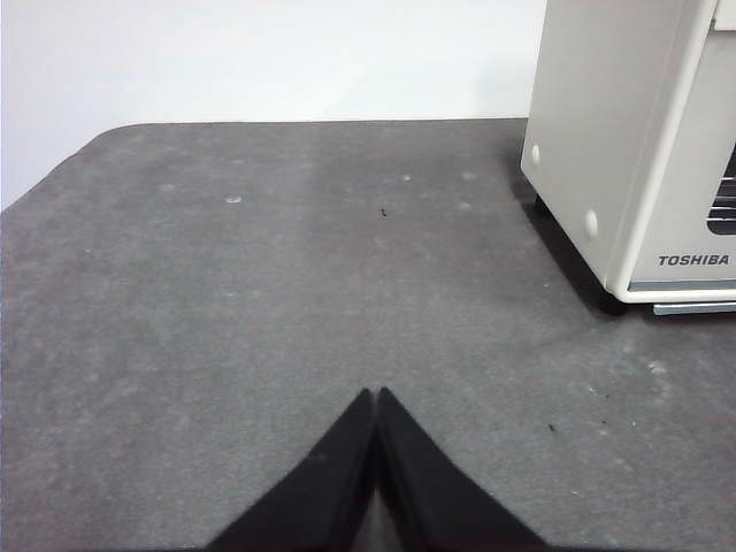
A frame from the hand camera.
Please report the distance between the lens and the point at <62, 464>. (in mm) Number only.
250
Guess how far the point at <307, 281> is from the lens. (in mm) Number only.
381
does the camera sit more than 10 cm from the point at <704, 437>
Yep.
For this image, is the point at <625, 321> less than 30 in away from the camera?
Yep.
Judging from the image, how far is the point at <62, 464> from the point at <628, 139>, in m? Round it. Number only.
0.33
